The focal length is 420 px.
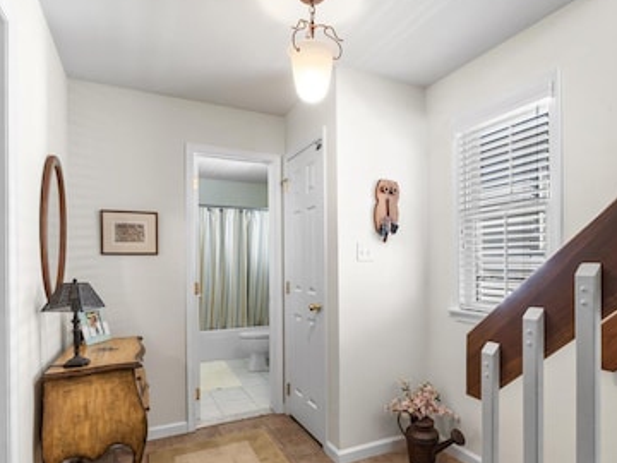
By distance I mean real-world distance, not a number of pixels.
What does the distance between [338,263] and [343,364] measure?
62 centimetres

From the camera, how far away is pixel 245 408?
3.43 meters

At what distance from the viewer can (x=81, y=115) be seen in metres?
2.86

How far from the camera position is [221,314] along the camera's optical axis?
17.5 feet

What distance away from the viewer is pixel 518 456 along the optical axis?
6.85ft

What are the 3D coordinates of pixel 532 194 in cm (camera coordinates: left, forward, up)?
(-115, 213, 18)

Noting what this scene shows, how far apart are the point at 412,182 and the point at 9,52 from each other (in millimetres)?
2133

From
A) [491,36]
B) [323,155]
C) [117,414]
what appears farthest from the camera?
[323,155]

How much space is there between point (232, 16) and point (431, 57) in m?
1.14

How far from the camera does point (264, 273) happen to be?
18.4 ft

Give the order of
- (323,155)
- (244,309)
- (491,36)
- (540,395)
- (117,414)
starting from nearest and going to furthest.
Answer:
1. (540,395)
2. (117,414)
3. (491,36)
4. (323,155)
5. (244,309)

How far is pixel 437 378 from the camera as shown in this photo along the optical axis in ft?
8.60

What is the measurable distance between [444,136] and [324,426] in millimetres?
2000

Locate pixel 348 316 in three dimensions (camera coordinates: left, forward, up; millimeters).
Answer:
(-252, 2531, -526)

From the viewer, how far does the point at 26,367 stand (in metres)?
1.66

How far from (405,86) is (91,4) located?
71.2 inches

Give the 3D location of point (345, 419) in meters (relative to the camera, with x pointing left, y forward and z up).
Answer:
(-0.23, 2.49, -1.15)

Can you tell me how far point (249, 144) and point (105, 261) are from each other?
134 centimetres

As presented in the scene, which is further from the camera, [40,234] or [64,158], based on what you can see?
[64,158]

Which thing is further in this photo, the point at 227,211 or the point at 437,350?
the point at 227,211

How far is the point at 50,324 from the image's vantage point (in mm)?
2152

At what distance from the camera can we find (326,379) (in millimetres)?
2627

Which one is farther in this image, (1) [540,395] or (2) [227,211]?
(2) [227,211]
